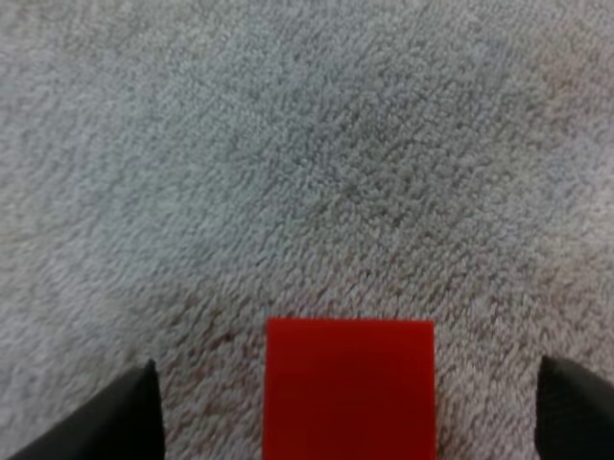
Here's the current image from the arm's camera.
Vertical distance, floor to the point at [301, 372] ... 4 centimetres
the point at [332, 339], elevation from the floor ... 4 centimetres
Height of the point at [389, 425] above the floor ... 4 centimetres
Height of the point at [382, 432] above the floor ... 4 centimetres
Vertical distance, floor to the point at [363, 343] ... 4 centimetres
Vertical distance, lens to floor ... 17 centimetres
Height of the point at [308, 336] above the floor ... 4 centimetres
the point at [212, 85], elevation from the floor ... 0 centimetres
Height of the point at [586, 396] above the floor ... 8 centimetres
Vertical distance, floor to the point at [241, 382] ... 0 centimetres
